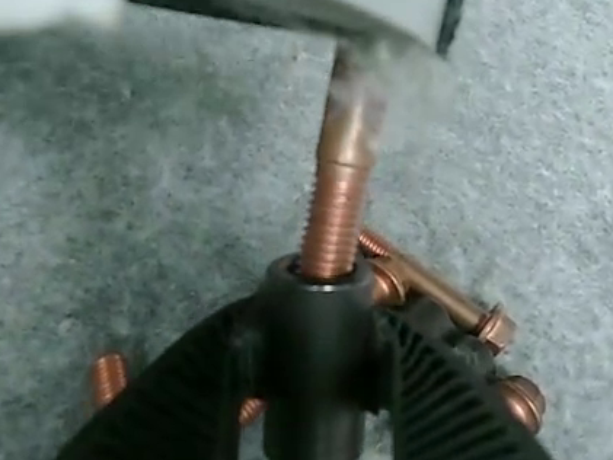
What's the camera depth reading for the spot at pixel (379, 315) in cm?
12.0 cm.
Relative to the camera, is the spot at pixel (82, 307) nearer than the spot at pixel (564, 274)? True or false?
True.
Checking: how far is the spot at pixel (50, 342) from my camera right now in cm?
18.9 cm.
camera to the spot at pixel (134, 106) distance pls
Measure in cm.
24.3 cm.
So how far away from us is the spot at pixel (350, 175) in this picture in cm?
10.9 cm.
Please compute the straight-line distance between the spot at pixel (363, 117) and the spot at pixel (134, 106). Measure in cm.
15.8 cm.
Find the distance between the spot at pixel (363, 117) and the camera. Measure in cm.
10.5 cm.
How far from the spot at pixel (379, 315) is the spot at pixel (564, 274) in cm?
16.7 cm.
